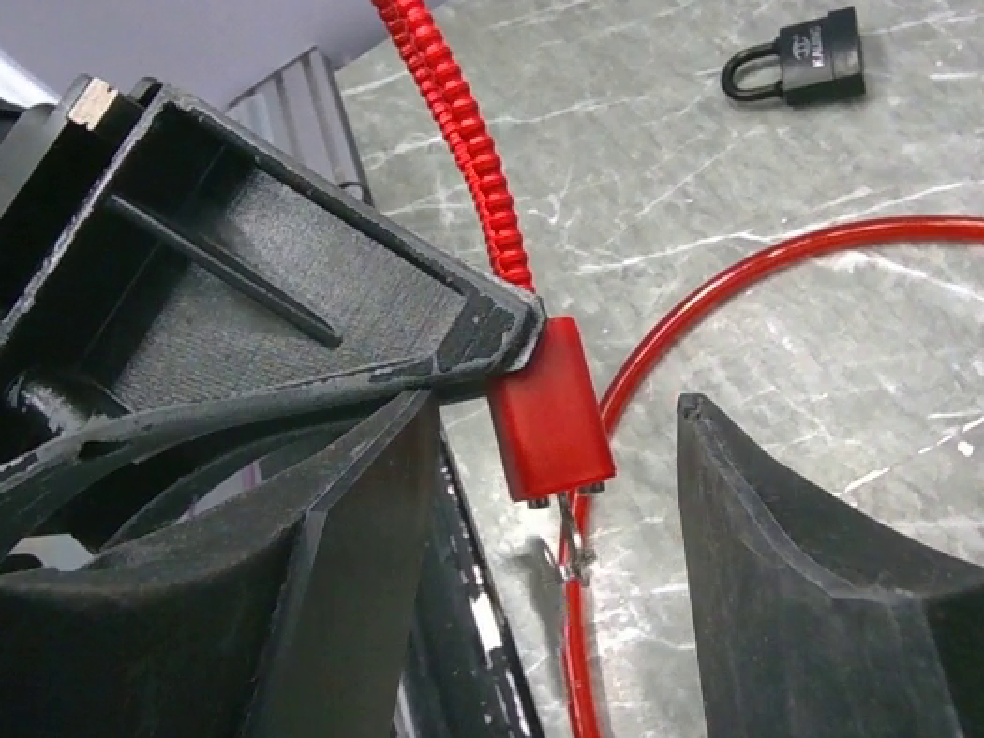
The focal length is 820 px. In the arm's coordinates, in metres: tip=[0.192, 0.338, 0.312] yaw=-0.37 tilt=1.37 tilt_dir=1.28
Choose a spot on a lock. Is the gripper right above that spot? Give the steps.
Lock: at (816, 49)
Spot straight below the gripper: (553, 409)
Gap right in the image ~ 0.055 m
Gap up in the image ~ 0.320 m
Image right, in the arm's axes = (cos(yaw), sin(yaw)) = (cos(-0.37), sin(-0.37)) = (0.932, -0.362)
Image up, in the arm's axes = (-sin(yaw), cos(yaw)) = (0.362, 0.932)
Move = gap right * image right + gap up * image up = 0.055 * (0.932, -0.362) + 0.320 * (0.362, 0.932) = (0.167, 0.278) m
New position = tip + move = (0.192, 0.338) + (0.167, 0.278) = (0.359, 0.616) m
Distance to move = sqrt(0.167**2 + 0.278**2) = 0.324 m
Lined up (within 0.02 m)? 0.324 >= 0.02, so no
